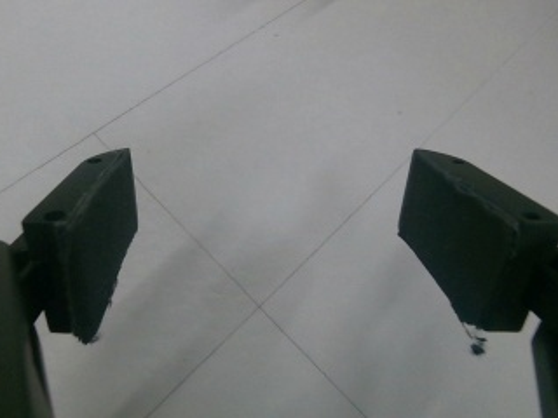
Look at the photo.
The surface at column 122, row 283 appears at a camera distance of 11.9 cm.
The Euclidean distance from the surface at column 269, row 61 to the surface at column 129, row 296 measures 11.7 cm.
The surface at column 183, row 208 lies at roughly 13.4 cm from the camera.
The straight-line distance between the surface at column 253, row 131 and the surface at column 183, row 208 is 4.3 cm.
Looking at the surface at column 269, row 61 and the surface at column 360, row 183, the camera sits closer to the surface at column 360, row 183.
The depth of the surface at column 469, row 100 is 17.2 cm.
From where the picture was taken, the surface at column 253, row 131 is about 15.2 cm away.
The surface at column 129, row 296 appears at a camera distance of 11.8 cm.
